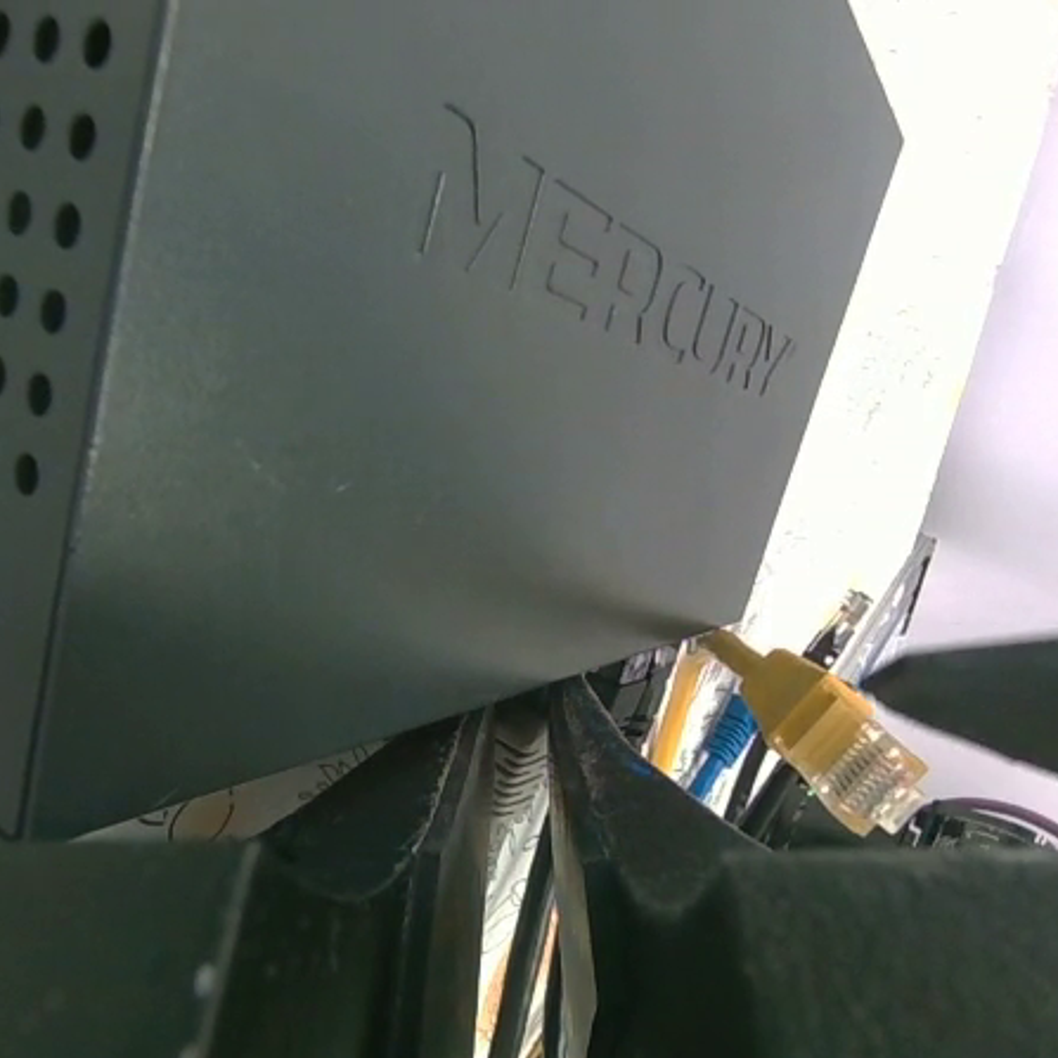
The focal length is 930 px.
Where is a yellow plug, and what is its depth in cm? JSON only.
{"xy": [815, 723], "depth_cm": 13.0}
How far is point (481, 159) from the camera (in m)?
0.08
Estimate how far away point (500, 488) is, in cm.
10.0
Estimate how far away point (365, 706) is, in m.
0.09
